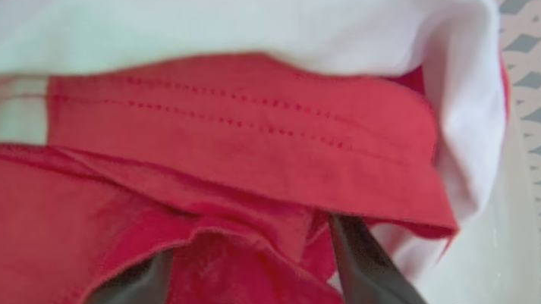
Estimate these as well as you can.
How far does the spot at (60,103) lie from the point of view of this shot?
0.090 m
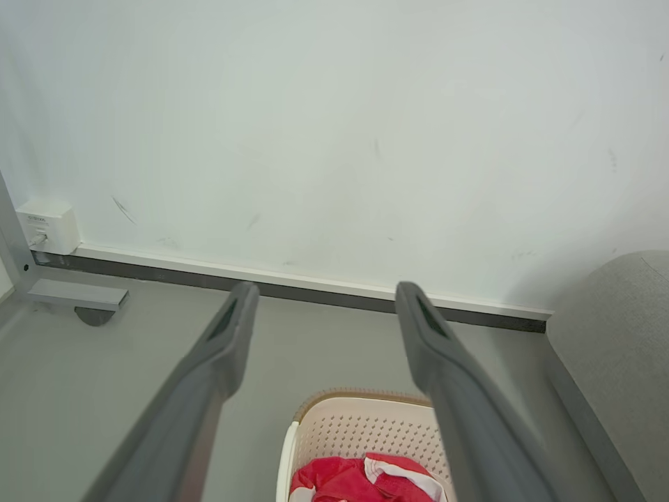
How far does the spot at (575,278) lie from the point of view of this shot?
0.790 m
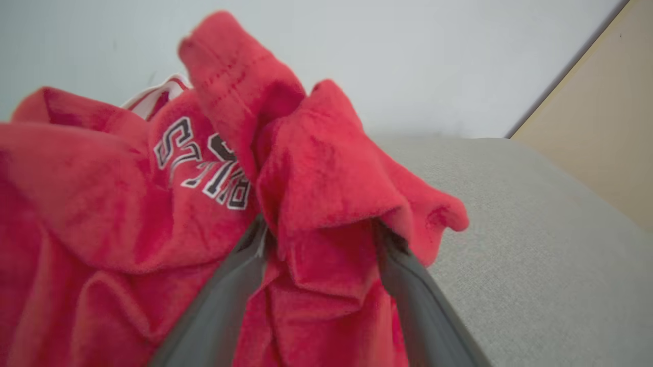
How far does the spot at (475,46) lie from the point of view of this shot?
0.476 m
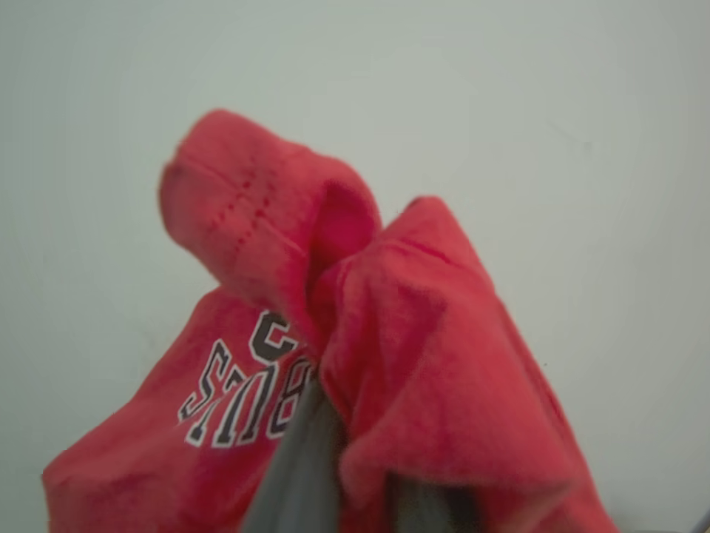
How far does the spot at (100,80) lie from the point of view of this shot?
0.331 m
